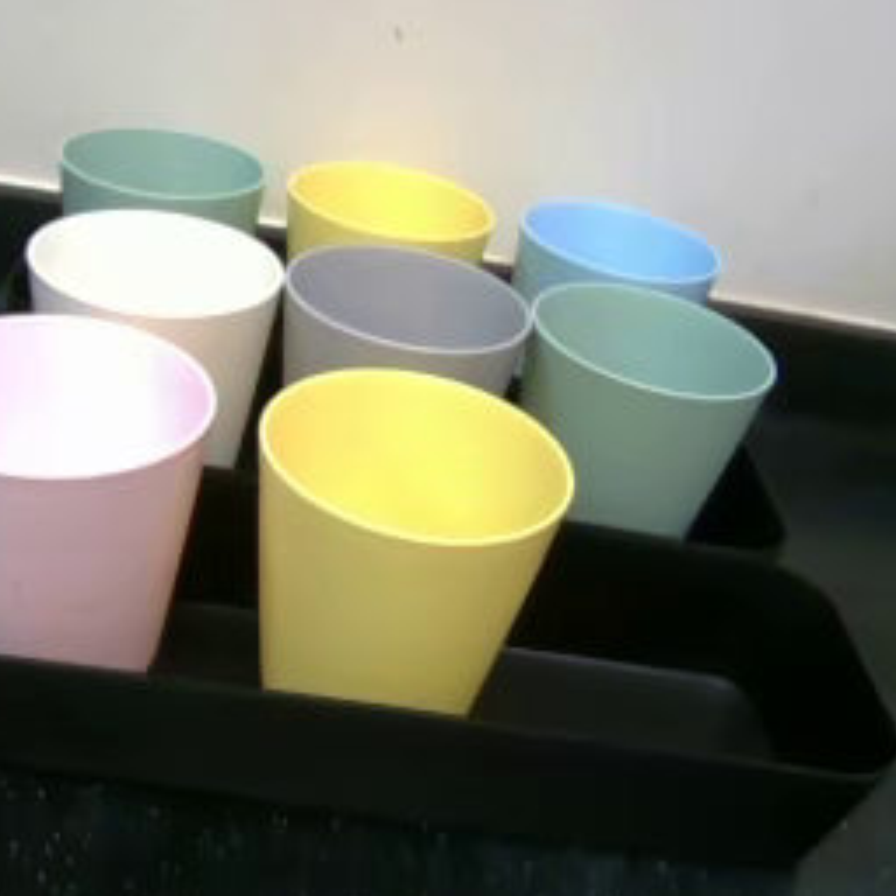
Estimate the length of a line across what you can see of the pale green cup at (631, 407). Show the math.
Physical span ≈ 6.9 cm
Edge pixels: (523, 389), (744, 426)
Span in pixels = √((744 − 523)² + (426 − 389)²) = 224 px
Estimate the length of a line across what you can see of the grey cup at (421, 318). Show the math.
Physical span ≈ 8.0 cm
Edge pixels: (284, 312), (528, 324)
Span in pixels = √((528 − 284)² + (324 − 312)²) = 244 px
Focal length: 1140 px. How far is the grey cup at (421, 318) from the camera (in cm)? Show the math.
Depth = focal length × physical span ÷ span in pixels = 1140 × 8.0 ÷ 244 = 37.4 cm
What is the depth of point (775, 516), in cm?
37.2
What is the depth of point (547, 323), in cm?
39.6
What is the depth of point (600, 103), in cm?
49.3
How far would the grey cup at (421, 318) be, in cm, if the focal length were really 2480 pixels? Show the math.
Depth = focal length × physical span ÷ span in pixels = 2480 × 8.0 ÷ 244 = 81.3 cm
